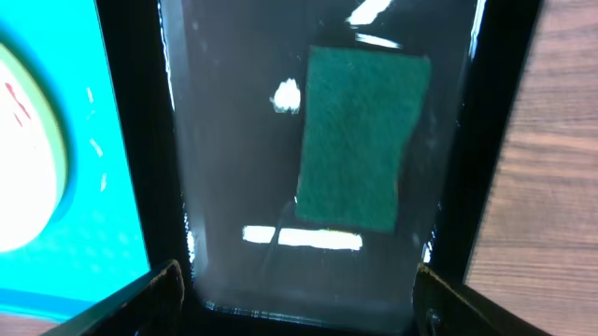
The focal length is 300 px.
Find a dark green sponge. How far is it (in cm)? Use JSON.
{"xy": [366, 84], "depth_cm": 16.9}
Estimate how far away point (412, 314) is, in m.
0.222
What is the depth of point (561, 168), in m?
0.169
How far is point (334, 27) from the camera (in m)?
0.161
